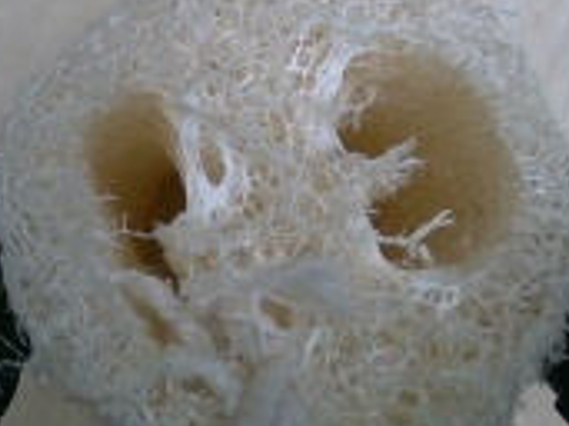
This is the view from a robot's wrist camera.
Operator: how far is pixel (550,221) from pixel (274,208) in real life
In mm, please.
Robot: 24 mm
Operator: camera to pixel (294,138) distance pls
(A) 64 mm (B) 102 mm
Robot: A
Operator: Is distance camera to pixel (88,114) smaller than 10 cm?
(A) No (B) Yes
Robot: B
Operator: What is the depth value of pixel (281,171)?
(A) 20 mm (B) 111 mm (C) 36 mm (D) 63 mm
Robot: D
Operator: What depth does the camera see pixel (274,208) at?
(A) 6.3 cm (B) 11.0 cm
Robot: A
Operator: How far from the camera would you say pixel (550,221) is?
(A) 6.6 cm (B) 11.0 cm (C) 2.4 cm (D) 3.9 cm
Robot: A
